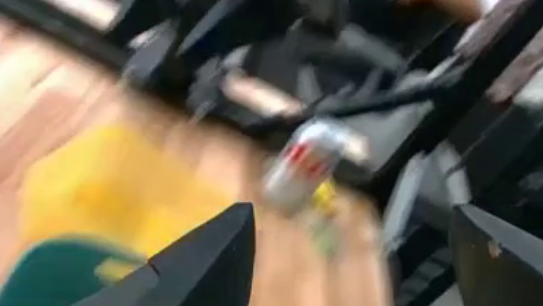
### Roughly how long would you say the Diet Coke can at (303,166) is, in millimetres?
134

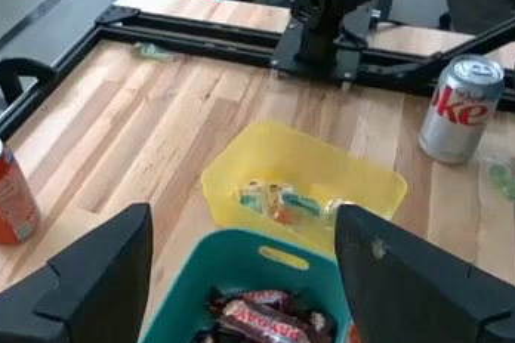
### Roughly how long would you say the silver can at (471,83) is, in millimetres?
128

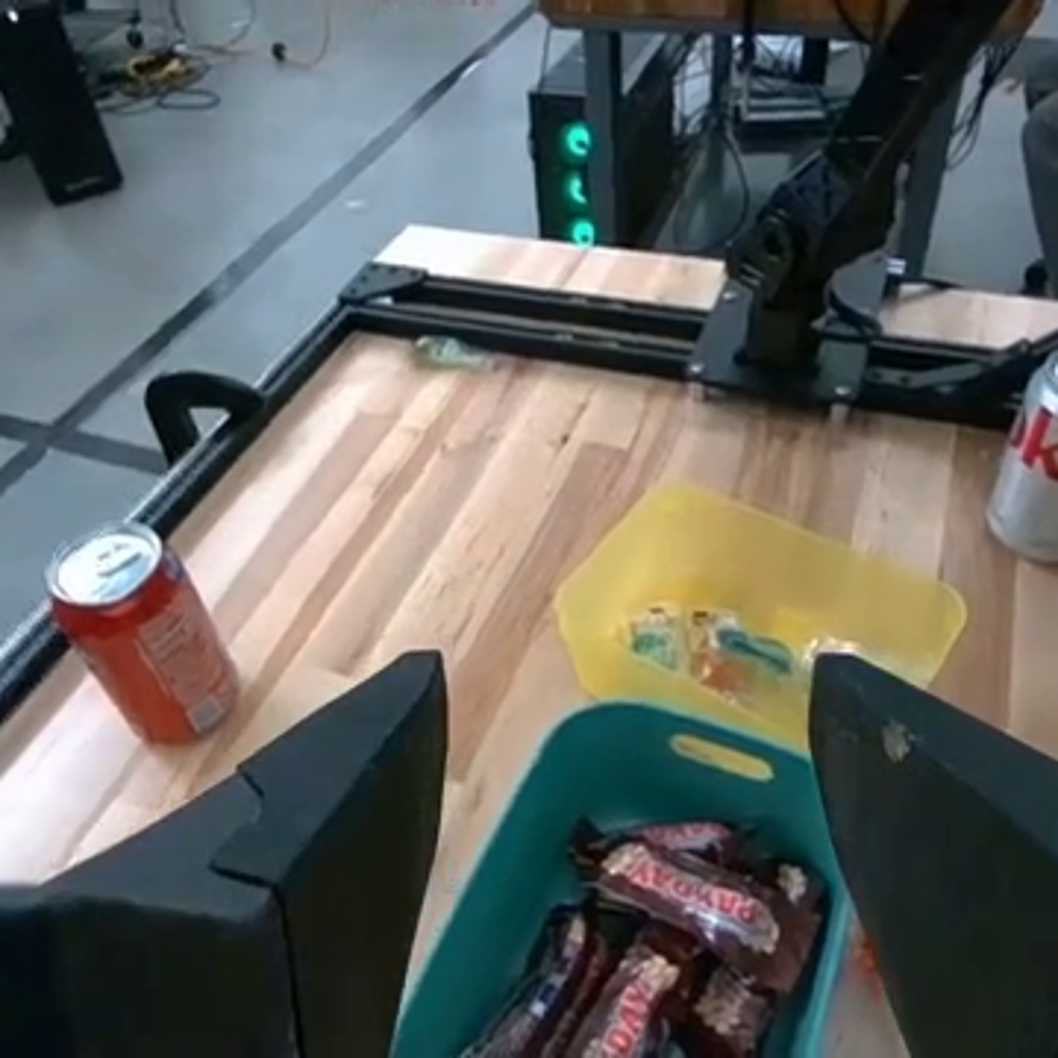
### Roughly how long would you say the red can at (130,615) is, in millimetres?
126

